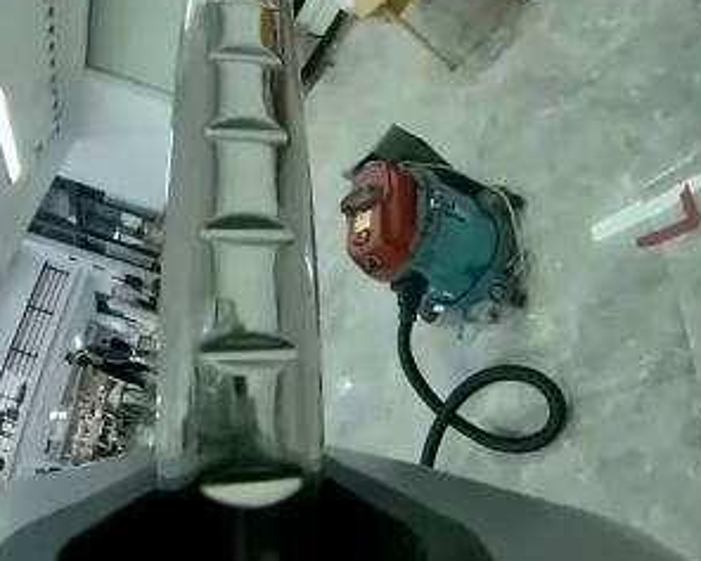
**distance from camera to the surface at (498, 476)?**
0.83 metres.

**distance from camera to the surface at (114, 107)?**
3.68 metres.

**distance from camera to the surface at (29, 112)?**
2.69 metres.

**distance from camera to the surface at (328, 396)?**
1.55 metres.

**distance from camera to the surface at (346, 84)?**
2.54 metres.

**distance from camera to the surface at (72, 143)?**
3.98 metres.

